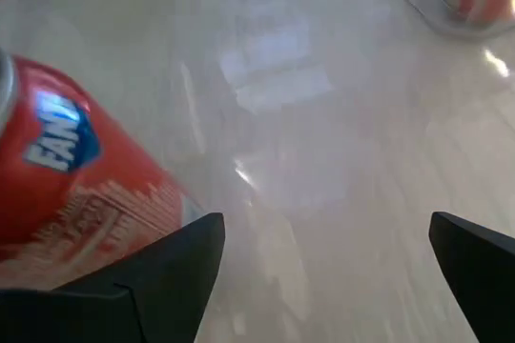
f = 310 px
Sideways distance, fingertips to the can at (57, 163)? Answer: 7.5 cm left
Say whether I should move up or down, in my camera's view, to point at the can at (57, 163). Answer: up
